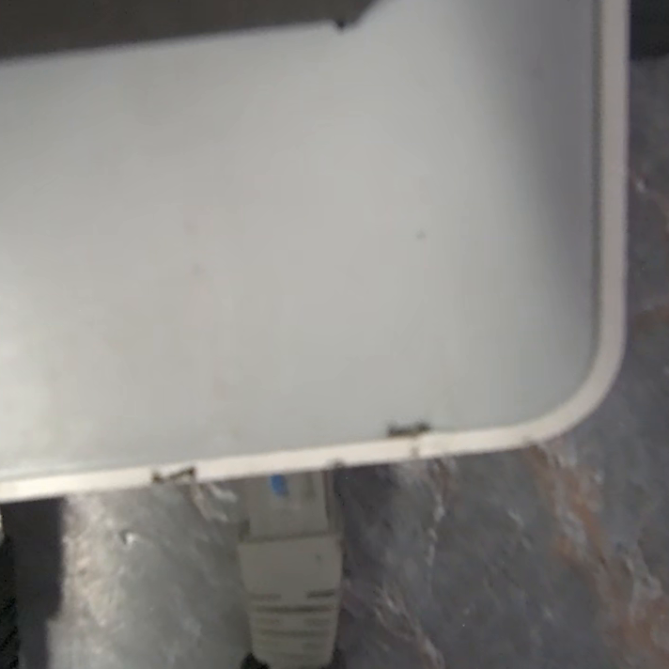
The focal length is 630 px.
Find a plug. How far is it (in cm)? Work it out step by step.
Position in the image: (288, 565)
Edges: (241, 576), (342, 576)
Span in the image = 342 − 241 = 101 px
Physical span ≈ 1.3 cm
Distance = focal length × physical span ÷ span in the image = 630 × 1.3 ÷ 101 = 8.1 cm
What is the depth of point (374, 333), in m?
0.065
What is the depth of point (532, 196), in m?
0.062
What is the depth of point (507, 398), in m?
0.067
